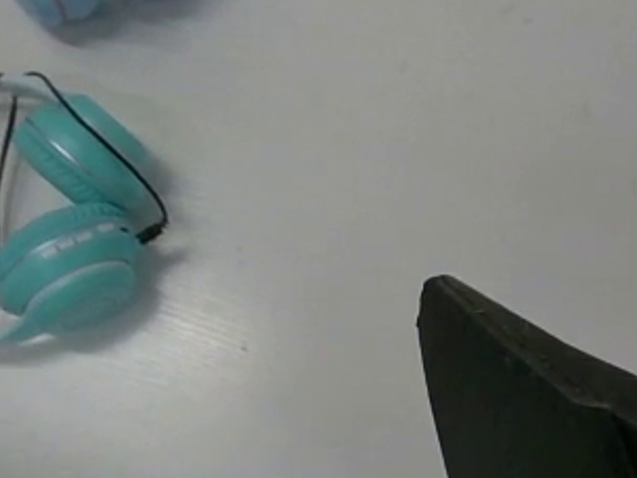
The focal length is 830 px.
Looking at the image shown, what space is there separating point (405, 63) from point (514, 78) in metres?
0.07

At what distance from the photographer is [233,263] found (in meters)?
0.52

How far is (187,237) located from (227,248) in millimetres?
27

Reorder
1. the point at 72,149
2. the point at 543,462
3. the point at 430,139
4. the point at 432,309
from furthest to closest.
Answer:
1. the point at 430,139
2. the point at 72,149
3. the point at 432,309
4. the point at 543,462

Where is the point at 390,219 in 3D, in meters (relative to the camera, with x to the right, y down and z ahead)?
(0.043, -0.013, 0.521)

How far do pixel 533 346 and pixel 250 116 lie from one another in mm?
445

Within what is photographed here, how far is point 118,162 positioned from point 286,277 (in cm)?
12.5

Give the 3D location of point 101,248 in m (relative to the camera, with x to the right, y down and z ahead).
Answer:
(-0.121, 0.005, 0.450)

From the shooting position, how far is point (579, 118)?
535 mm

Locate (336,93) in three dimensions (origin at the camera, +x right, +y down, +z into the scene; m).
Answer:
(0.011, -0.096, 0.542)

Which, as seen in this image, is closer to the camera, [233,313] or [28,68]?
[233,313]

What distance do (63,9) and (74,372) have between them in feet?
0.77

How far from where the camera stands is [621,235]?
51.6cm

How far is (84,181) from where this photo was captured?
46.1 centimetres

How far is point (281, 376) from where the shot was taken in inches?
19.60

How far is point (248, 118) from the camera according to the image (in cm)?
53.9

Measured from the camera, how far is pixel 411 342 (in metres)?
0.50

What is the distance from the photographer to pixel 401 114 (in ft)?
1.76

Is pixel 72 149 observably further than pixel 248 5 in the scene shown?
No

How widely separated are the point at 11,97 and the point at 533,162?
34.9 centimetres

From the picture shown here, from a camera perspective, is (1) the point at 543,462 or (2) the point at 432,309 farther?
(2) the point at 432,309

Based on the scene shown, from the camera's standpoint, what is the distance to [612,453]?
0.274ft

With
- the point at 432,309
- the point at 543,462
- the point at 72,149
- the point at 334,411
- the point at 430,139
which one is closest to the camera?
the point at 543,462
